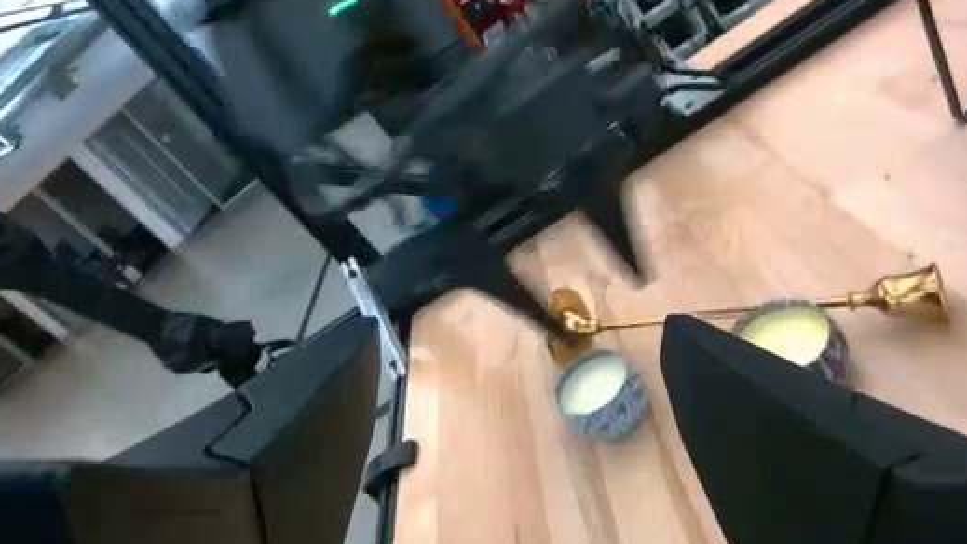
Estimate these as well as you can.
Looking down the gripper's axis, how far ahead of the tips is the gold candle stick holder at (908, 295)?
20.3 cm.

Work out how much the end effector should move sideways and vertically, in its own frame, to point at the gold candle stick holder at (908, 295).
Right: 23.7 cm, then down: 9.0 cm.

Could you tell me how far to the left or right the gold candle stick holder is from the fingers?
Right: 23.7 cm.

